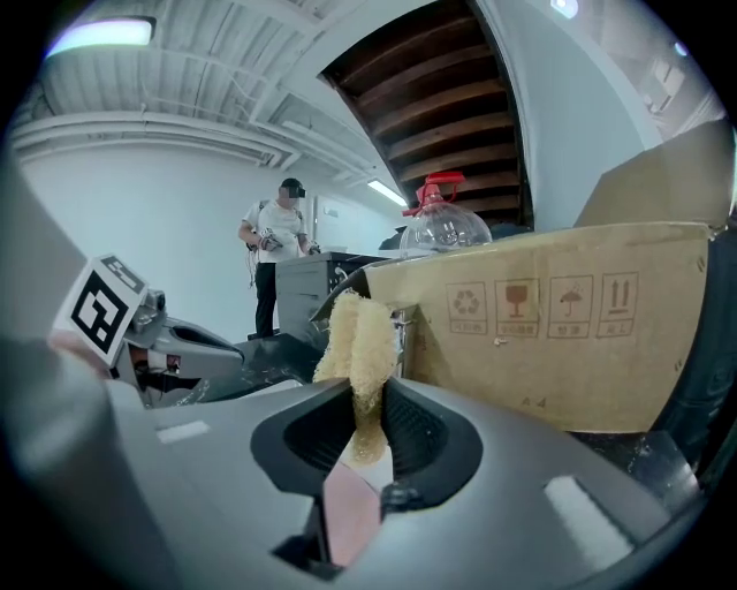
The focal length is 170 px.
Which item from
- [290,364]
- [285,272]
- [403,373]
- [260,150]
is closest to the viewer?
[403,373]

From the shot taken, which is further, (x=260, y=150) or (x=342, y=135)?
(x=342, y=135)

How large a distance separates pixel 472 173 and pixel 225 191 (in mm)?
2595

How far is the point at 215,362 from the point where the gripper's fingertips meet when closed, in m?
0.160

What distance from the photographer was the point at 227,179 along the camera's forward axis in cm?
141.8

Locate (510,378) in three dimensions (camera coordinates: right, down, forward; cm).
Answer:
(18.0, 11.2, 17.3)

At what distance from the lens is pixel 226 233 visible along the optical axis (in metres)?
1.504

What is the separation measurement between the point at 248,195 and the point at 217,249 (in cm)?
74.2

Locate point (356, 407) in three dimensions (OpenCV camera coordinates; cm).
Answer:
(-0.9, 7.0, 9.3)

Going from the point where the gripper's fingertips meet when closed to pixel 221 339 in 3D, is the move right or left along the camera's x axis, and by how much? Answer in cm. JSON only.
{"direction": "left", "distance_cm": 18.1}

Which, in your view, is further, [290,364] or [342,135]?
[342,135]

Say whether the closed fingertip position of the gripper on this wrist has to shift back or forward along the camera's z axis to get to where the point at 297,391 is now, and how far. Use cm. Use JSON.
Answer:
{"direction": "back", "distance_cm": 2.6}

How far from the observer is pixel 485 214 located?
5.407 feet

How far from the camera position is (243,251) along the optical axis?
1.671 m

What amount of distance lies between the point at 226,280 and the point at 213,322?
458 millimetres

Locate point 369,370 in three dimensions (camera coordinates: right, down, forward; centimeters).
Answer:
(-0.1, 4.3, 9.0)

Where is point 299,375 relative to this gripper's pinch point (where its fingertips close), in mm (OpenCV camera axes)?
(-145, 127, 232)

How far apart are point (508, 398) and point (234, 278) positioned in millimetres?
2216

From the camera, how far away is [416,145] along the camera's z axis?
126.7 cm

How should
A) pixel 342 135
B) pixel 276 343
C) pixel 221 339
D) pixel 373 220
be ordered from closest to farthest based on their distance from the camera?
pixel 221 339, pixel 276 343, pixel 342 135, pixel 373 220

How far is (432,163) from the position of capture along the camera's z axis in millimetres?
1406

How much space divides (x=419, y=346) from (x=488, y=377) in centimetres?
11.1

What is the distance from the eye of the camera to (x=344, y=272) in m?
0.636

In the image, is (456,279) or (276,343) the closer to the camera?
(456,279)

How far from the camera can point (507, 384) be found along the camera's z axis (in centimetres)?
17.7

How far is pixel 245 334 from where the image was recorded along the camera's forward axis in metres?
1.707

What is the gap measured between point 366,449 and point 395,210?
4.345 metres
